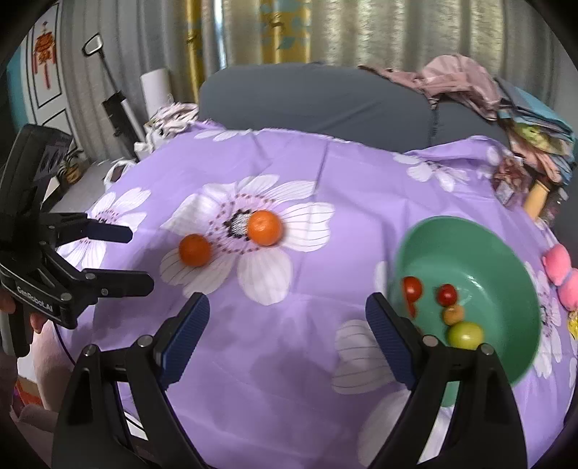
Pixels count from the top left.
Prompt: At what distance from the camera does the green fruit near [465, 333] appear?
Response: approximately 15.7cm

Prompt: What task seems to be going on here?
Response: Fruit seems to be being picked up from the bed and gathered into a bowl.

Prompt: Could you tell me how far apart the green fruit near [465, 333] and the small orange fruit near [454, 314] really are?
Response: approximately 2.9cm

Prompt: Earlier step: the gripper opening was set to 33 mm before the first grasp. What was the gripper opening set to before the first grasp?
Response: 33 mm

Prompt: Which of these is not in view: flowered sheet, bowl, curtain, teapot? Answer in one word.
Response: Teapot

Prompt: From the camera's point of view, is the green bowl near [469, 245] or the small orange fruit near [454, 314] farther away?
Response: the green bowl

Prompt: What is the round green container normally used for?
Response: It is normally used for holding food or other small items.

